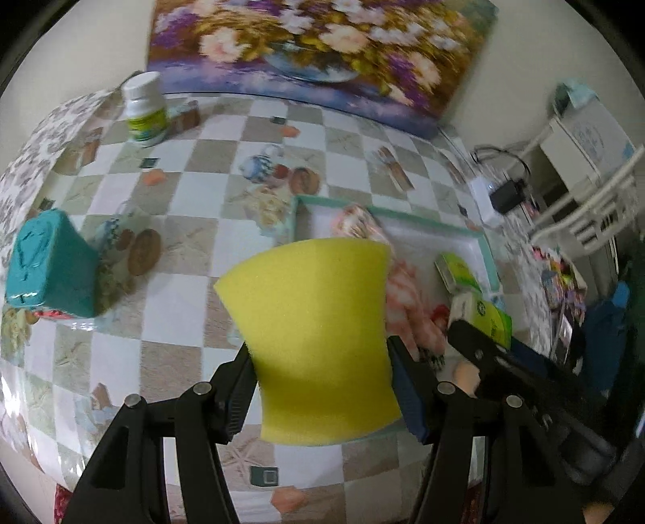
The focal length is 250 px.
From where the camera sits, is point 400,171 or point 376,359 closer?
point 376,359

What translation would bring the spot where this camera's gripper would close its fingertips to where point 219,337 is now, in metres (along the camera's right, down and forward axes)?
(-0.090, 0.019, 0.071)

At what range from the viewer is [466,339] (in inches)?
4.86

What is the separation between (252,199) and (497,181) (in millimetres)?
631

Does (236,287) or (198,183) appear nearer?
(236,287)

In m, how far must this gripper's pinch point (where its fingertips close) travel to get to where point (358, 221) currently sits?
0.137

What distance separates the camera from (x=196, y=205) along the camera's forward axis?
0.791 feet

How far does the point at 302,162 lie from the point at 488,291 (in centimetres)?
32.3

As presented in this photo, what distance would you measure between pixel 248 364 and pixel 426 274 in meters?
0.257

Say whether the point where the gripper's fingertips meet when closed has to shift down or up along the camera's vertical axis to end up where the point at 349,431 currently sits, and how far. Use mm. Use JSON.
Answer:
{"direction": "down", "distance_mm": 31}

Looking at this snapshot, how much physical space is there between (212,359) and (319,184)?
23.5cm

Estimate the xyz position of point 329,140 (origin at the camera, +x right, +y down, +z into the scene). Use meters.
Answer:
(0.012, -0.209, 0.338)

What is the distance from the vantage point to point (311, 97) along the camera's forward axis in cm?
36.5

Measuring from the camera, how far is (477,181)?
1.383 ft

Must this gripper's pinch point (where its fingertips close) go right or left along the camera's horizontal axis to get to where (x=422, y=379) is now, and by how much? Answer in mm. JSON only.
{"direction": "right", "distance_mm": 37}

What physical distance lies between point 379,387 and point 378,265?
5.3 centimetres

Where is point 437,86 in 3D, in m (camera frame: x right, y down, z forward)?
(0.229, -0.374, 0.336)

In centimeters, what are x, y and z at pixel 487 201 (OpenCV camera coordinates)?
(32.7, -14.8, 39.1)

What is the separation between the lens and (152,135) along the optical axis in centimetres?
23.5

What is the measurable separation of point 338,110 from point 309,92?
67 mm

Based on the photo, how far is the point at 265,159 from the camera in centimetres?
29.0

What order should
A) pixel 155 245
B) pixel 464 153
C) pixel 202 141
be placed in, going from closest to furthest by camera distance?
pixel 155 245
pixel 202 141
pixel 464 153

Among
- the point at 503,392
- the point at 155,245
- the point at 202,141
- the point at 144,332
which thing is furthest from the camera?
the point at 202,141

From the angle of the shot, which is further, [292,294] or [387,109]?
[387,109]

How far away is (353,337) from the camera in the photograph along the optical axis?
97mm

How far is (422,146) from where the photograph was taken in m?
0.423

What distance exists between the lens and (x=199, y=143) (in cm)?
27.4
